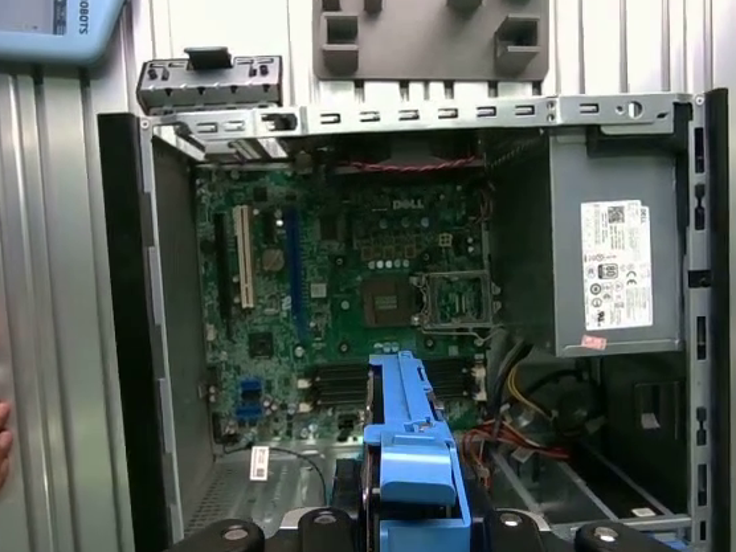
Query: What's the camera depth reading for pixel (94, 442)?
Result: 0.475 metres
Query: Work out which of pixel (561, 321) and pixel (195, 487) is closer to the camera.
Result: pixel (561, 321)
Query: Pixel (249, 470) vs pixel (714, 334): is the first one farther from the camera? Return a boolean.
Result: true
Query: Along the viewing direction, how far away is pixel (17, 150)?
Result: 0.457 metres
